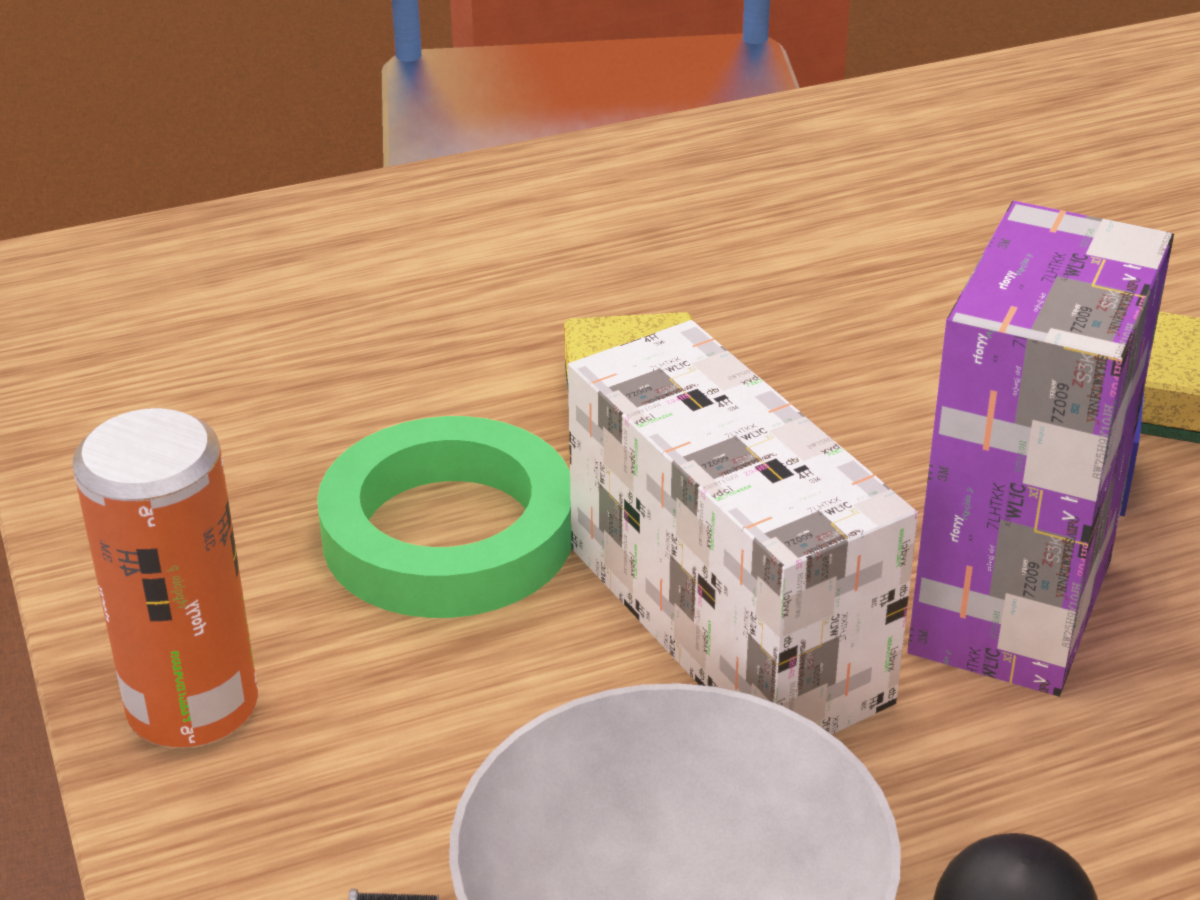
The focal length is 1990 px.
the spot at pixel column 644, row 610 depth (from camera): 33 inches
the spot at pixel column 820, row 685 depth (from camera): 30 inches
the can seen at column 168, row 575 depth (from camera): 29 inches
